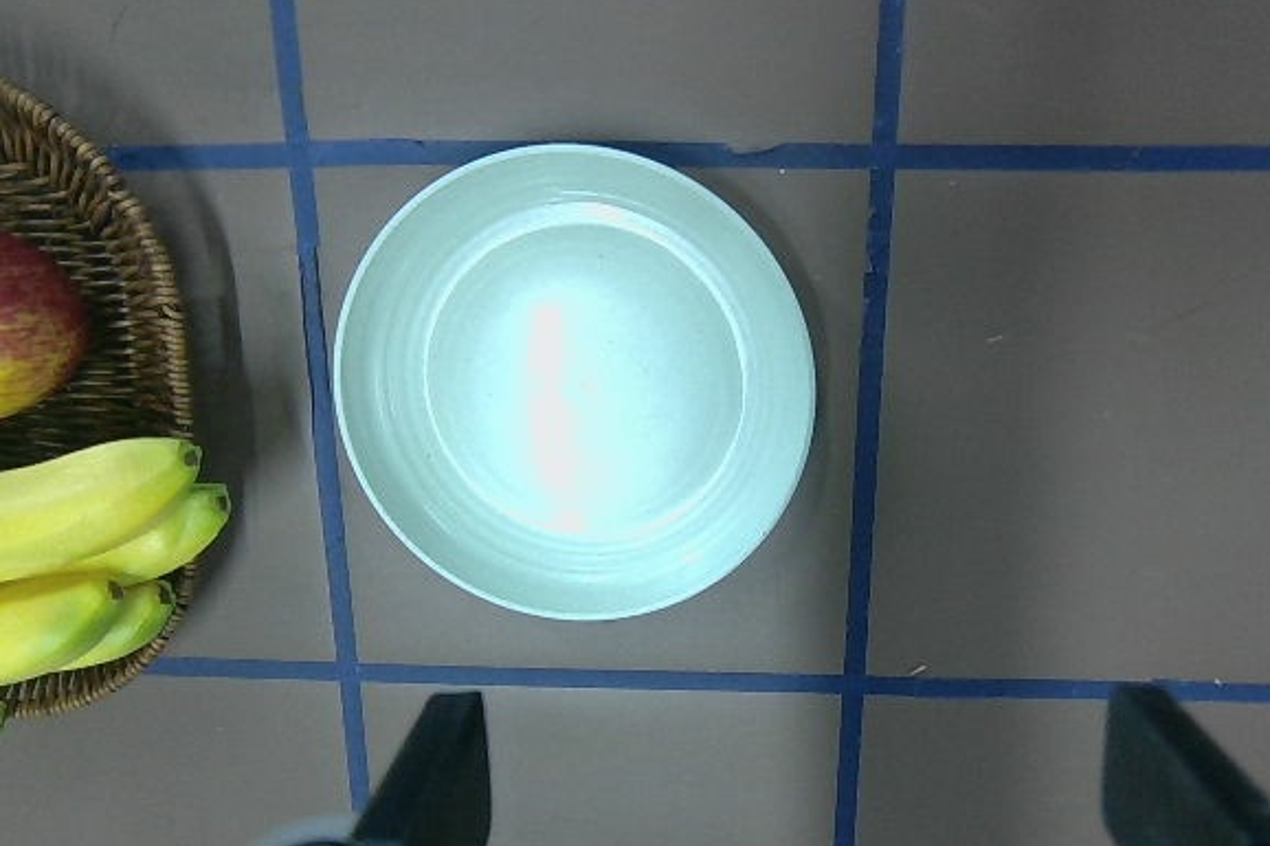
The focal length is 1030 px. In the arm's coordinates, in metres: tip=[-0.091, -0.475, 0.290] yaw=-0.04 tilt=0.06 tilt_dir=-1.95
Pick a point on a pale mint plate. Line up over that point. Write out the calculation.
Pale mint plate: pixel (574, 370)
Where the gripper would land: (775, 382)
Error right in the image: about -0.084 m
Error up in the image: about 0.005 m
Image right, in the arm's axes = (cos(yaw), sin(yaw)) = (cos(-0.04), sin(-0.04)) = (0.999, -0.040)
Image up, in the arm's axes = (-sin(yaw), cos(yaw)) = (0.040, 0.999)
Move = error right * image right + error up * image up = -0.084 * (0.999, -0.040) + 0.005 * (0.040, 0.999) = (-0.084, 0.008) m
Goal = tip + move = (-0.091, -0.475) + (-0.084, 0.008) = (-0.175, -0.467) m
Distance to move = sqrt((-0.084)^2 + 0.008^2) = 0.084 m
Lined up already (within 0.02 m)? 0.084 >= 0.02, so no
